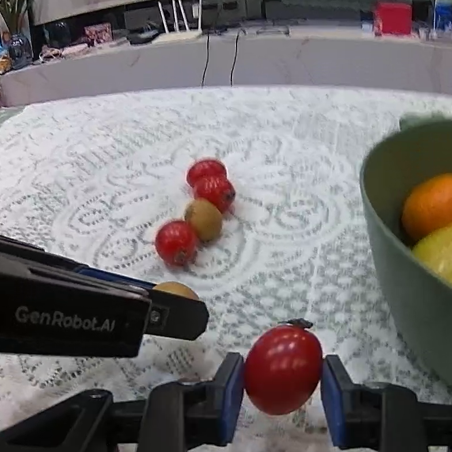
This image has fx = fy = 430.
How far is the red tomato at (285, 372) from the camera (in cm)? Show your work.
True span ≈ 2.8 cm
Endpoints: (266, 331), (301, 406)
Span in the image = √((301 - 266)² + (406 - 331)²) = 83 px
Distance = focal length × true span / span in the image = 430 × 2.8 / 83 = 14.5 cm
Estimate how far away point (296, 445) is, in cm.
18.0
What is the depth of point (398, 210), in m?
0.241
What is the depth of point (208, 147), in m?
0.424
